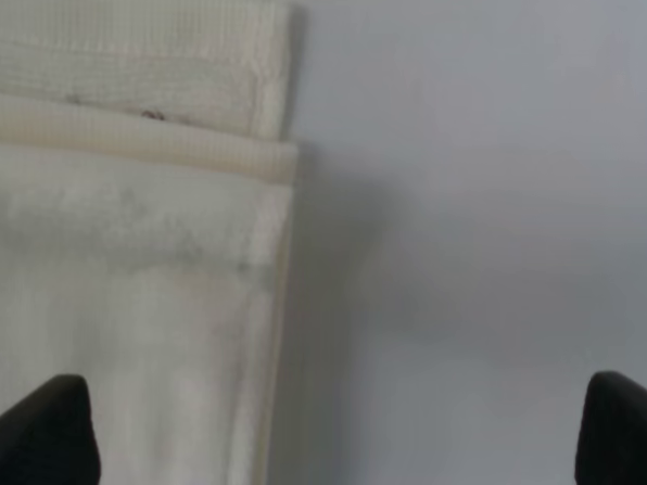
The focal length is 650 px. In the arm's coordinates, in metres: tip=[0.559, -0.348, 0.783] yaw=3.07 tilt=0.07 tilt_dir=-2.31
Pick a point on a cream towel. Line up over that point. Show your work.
Cream towel: at (184, 56)
Going straight down, the gripper lands at: (318, 285)
Offset right in the image: about -0.031 m
Offset up in the image: about 0.057 m
Image right, in the arm's axes = (cos(yaw), sin(yaw)) = (cos(3.07), sin(3.07)) = (-0.997, 0.072)
Image up, in the arm's axes = (-sin(yaw), cos(yaw)) = (-0.072, -0.997)
Move = offset right * image right + offset up * image up = -0.031 * (-0.997, 0.072) + 0.057 * (-0.072, -0.997) = (0.027, -0.059) m
New position = tip + move = (0.559, -0.348) + (0.027, -0.059) = (0.586, -0.407) m
Length of the move = sqrt(0.027^2 + (-0.059)^2) = 0.065 m
Lined up before the move (within 0.02 m)? 0.065 >= 0.02, so no
